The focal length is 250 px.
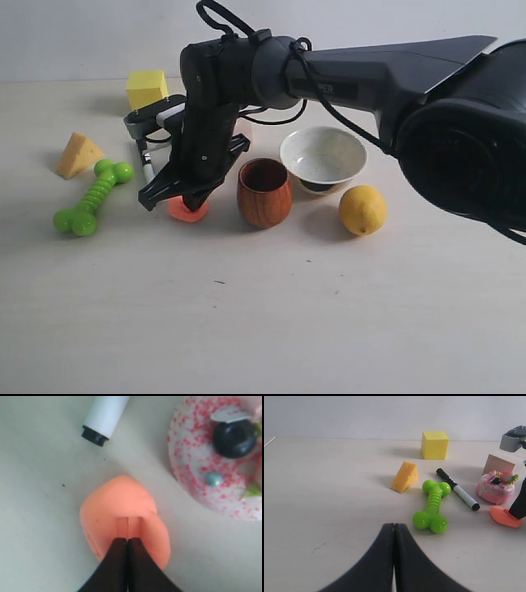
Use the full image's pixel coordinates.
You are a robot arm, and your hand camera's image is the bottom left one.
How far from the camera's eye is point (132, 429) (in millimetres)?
132

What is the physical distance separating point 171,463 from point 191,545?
0.05m

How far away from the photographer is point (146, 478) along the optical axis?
135 millimetres

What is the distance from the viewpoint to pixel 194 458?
0.319 feet

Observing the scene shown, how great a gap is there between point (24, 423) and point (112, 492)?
0.07 metres

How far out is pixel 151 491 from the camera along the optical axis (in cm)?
13.5

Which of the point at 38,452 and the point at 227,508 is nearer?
the point at 227,508

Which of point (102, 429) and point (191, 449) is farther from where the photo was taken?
point (102, 429)

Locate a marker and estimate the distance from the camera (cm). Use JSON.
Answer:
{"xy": [108, 407], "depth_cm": 12.0}

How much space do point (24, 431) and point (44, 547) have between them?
67 mm

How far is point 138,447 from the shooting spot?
13.3 centimetres

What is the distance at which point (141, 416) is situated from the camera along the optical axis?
5.17 inches

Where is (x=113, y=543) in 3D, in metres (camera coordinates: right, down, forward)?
(-0.008, 0.022, 0.110)

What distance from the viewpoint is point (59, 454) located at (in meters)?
0.14

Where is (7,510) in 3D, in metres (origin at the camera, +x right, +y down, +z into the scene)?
(-0.072, 0.010, 0.144)

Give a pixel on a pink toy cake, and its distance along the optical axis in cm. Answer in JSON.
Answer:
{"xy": [231, 447], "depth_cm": 8.7}

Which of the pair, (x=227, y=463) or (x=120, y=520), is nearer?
(x=227, y=463)

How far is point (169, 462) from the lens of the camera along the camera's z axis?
13.3cm

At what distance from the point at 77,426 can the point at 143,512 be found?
6.0 cm
